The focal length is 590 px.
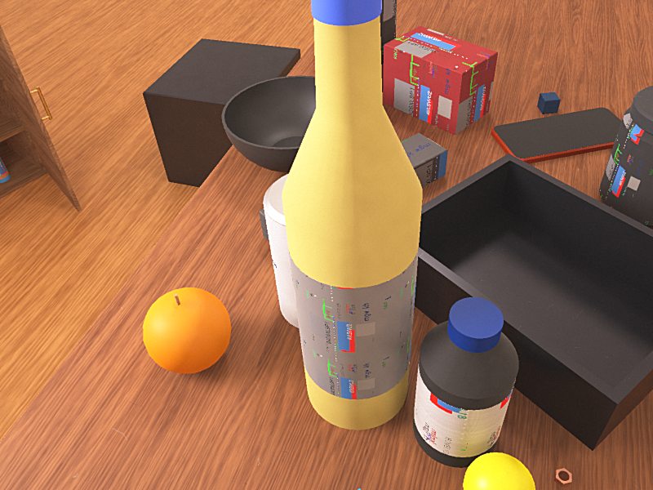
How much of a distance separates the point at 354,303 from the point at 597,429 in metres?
0.194

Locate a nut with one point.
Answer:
(564, 473)

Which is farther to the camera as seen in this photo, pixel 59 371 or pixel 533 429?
pixel 59 371

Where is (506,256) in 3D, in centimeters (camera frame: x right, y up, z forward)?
(16.3, -1.0, 53.3)

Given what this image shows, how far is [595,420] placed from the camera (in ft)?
1.256

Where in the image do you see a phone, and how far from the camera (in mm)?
(558,135), 658 mm

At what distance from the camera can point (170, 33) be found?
3.195 metres

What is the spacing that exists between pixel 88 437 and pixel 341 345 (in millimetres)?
211

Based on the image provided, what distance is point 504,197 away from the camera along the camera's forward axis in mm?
573

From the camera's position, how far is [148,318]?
43.7cm

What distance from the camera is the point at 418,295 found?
1.598 feet

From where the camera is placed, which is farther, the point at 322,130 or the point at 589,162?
the point at 589,162

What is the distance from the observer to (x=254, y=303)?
512 mm

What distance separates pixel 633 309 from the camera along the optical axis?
481 millimetres

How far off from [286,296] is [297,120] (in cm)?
30.2

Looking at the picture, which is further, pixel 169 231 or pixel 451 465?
pixel 169 231

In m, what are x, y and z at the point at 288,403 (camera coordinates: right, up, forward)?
(-0.028, -0.118, 0.439)

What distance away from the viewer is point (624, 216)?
0.480 m

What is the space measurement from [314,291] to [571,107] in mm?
526
